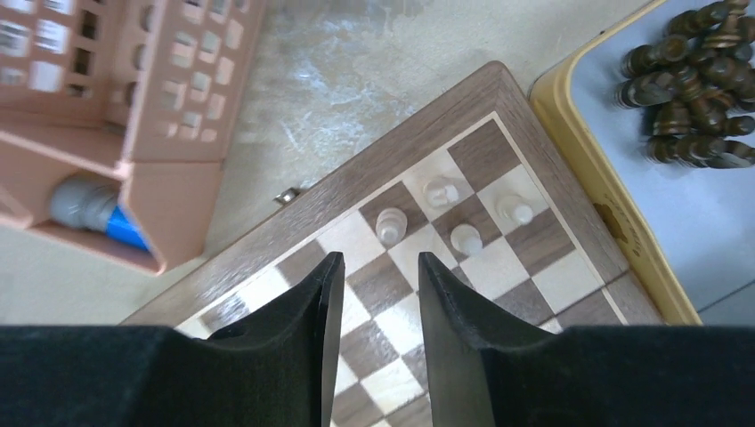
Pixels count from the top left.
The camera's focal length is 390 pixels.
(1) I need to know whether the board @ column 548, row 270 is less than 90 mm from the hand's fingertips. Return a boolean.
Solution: False
